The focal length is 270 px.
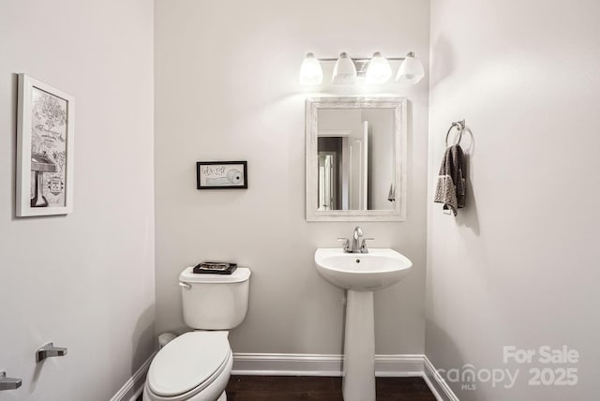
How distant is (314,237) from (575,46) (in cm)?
142

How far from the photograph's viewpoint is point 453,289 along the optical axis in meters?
1.47

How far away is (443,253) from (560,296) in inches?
28.3

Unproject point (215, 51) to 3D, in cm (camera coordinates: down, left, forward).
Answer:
(-98, 56, 175)

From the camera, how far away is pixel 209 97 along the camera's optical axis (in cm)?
175

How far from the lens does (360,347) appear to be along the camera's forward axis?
1497 mm

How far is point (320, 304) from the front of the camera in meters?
1.79

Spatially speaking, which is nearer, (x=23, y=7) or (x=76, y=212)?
(x=23, y=7)

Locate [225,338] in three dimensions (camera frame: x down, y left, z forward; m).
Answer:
(0.74, 0.40, 1.42)

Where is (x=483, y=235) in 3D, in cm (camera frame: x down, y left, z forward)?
(16, -84, 122)

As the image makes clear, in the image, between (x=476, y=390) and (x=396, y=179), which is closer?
(x=476, y=390)

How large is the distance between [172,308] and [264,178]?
109cm

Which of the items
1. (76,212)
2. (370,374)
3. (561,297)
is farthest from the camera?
(370,374)

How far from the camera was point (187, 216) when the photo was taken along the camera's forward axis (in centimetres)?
178

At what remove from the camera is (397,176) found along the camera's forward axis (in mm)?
1758

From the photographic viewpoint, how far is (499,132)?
3.66ft

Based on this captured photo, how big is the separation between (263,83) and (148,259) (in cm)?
137

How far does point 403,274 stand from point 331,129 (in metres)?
0.99

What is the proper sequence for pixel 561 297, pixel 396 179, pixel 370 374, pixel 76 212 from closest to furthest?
pixel 561 297 → pixel 76 212 → pixel 370 374 → pixel 396 179

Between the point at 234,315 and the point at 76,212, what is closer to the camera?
the point at 76,212

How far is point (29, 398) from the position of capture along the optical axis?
3.20 ft

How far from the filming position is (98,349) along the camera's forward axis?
4.26ft

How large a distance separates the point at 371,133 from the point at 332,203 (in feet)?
1.76
